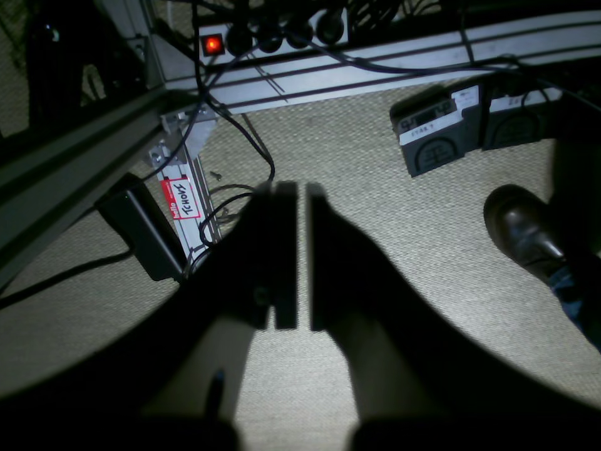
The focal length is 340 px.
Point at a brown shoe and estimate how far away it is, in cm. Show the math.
Pixel: (518, 220)
Endpoints: (508, 256), (546, 204)
Size in pixels = √((546 − 508)² + (256 − 204)²) = 64 px
True size ≈ 11.6 cm
Depth = focal length × true size / size in pixels = 340 × 11.6 / 64 = 61.6 cm
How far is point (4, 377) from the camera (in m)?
0.943
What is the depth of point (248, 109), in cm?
48.7
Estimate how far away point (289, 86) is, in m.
0.472
